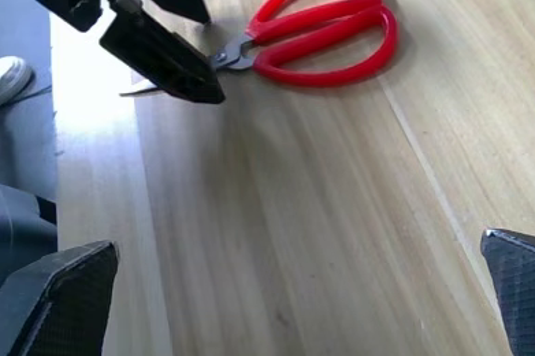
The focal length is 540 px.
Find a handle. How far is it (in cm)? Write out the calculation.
Position in the image: (376, 17)
Edge pixels: (273, 80), (396, 31)
Size in pixels = sqrt((396 - 273)^2 + (80 - 31)^2) = 132 px
Real size ≈ 7.3 cm
Depth = focal length * real size / size in pixels = 540 * 7.3 / 132 = 29.9 cm
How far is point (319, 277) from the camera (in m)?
0.246
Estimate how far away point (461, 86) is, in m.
0.279
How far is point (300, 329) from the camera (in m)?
0.236
